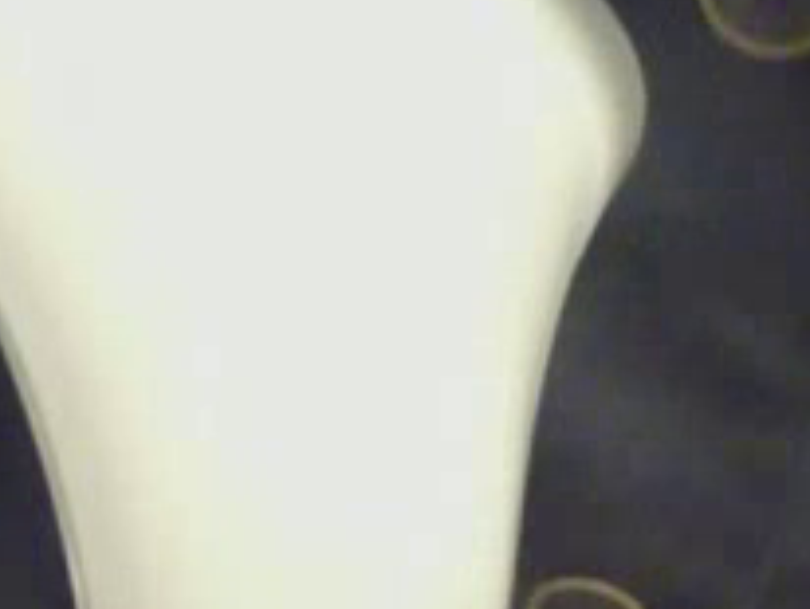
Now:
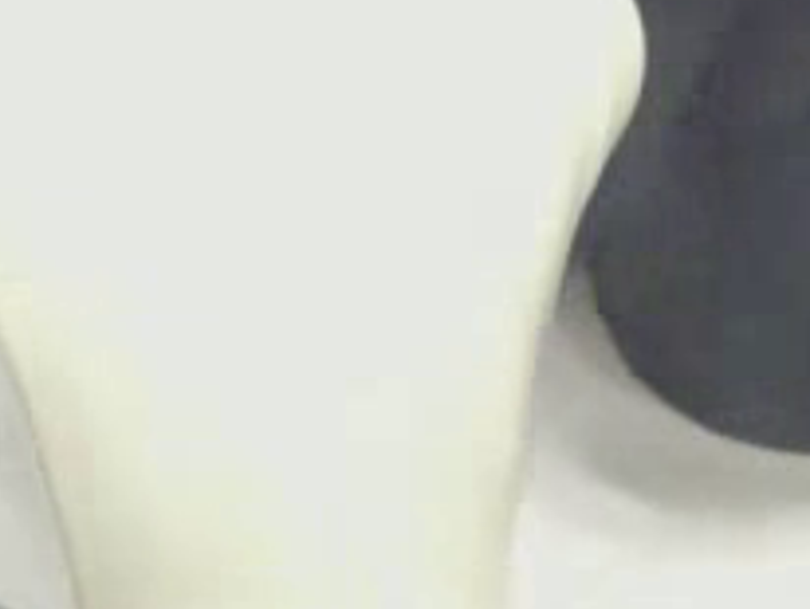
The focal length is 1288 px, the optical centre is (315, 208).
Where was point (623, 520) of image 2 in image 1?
out of view
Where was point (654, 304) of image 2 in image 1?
out of view
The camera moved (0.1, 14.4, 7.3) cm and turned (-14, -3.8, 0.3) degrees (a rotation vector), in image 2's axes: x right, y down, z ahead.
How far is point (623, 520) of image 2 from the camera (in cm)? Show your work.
Same point in image 1: out of view, so can't triangulate
Depth ≈ 28.0 cm
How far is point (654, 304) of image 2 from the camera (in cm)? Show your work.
Same point in image 1: out of view, so can't triangulate
Depth ≈ 23.4 cm
